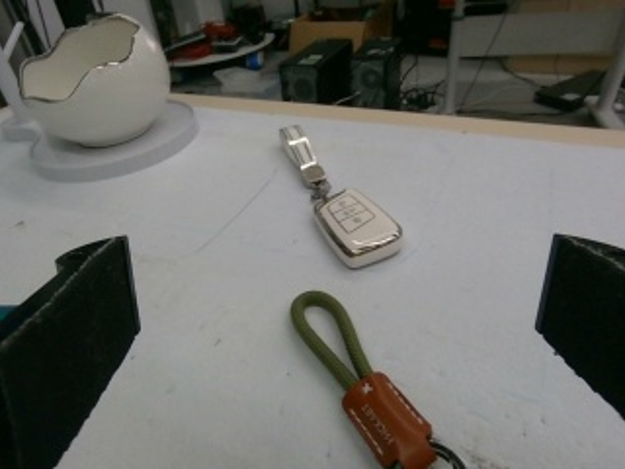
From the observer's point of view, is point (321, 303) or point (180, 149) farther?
point (180, 149)

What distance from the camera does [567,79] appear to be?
6.764ft

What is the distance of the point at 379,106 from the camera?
5.724 ft

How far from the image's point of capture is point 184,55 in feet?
9.065

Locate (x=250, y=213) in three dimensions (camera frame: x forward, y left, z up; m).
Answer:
(0.309, 0.045, 0.015)

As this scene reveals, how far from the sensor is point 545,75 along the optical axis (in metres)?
2.249

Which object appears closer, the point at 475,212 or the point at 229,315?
the point at 229,315

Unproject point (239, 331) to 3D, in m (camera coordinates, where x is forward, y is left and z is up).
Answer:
(0.223, 0.039, -0.051)

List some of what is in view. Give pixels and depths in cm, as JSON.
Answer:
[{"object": "strap", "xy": [356, 376], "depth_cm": 19.5}]

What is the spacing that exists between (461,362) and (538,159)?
21.0cm

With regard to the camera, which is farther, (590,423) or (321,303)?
(321,303)

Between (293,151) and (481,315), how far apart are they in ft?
0.660

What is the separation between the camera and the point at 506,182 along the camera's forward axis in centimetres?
31.4

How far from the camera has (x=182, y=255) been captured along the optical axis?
0.277 meters

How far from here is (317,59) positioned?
5.369 ft

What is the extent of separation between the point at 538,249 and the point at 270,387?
17.5 centimetres

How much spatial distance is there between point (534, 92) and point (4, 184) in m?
2.270

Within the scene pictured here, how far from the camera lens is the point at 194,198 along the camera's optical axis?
0.333m
